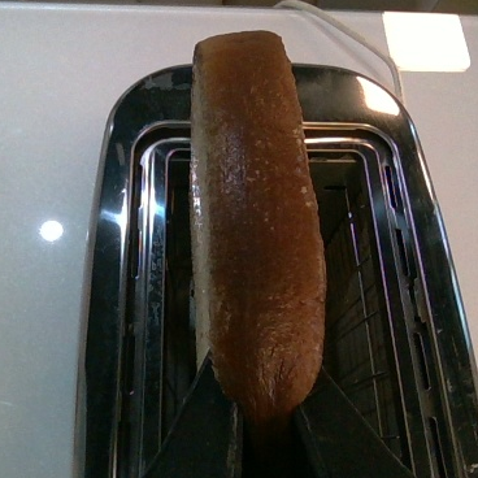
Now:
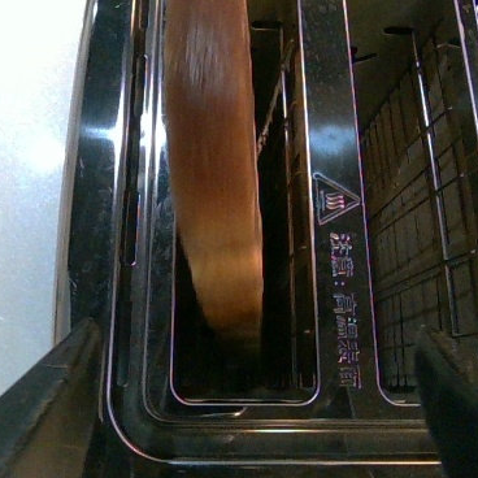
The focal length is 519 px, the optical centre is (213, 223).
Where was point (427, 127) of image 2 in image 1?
[358, 266]
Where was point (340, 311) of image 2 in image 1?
hidden
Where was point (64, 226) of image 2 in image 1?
[80, 367]
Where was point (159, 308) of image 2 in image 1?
[149, 428]
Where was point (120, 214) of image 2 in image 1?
[121, 357]
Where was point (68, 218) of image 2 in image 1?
[83, 361]
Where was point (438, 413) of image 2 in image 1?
on the gripper
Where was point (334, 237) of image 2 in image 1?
hidden
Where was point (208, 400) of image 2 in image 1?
out of view
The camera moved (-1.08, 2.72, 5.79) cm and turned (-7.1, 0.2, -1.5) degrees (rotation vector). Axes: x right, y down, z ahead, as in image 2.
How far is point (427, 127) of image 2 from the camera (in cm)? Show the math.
Same point in image 1: (358, 266)
Lens distortion: small
With the camera's turn undone = (358, 266) rotated by (7.1, -0.2, 1.5) degrees = (355, 205)
Parallax in y = 205 - 127 = 78 px
Pixels from centre = 205 - 223 = -18 px
Depth = (focal length * move down - pixels from centre * move ahead) / parallax = (519 * 2.72 - (-18) * 5.79) / 78 = (1411.68 - (-104.22)) / 78 = 1515.9 / 78 = 19.4 cm
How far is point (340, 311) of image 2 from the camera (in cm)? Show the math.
Same point in image 1: hidden, so can't triangulate
Depth: about 13.5 cm
